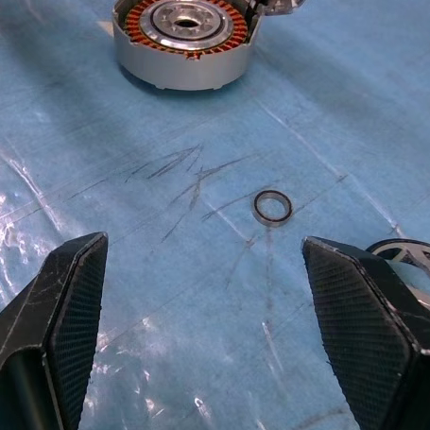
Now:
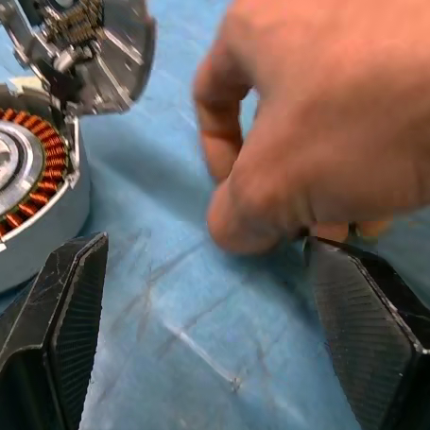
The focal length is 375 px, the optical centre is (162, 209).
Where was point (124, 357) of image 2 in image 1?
[180, 217]
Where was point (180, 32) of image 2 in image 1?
hidden
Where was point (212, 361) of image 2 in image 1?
[237, 228]
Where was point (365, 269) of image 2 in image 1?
on the gripper
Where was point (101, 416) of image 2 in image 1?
[165, 245]
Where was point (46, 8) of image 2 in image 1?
out of view
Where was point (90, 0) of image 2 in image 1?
out of view
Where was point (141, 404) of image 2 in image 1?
[190, 243]
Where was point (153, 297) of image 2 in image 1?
[202, 187]
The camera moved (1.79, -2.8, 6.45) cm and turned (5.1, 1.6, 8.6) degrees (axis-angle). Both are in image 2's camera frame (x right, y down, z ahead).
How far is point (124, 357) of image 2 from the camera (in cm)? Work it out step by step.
In image 1: (180, 217)
Lens distortion: small
Corrected for the turn = (180, 217) rotated by (-5.1, -1.6, -8.6) degrees = (173, 248)
Shift in y = 248 - 357 = -109 px
Pixels from centre = 248 - 209 = 39 px
Depth = (focal length * move down - pixels from centre * move ahead) / shift = (375 * (-2.8) - 39 * 6.45) / (-109) = (-1050 - 251.55) / (-109) = -1301.55 / (-109) = 11.9 cm
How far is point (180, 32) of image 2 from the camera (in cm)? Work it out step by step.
In image 1: hidden, so can't triangulate
Depth by eye: about 25.6 cm
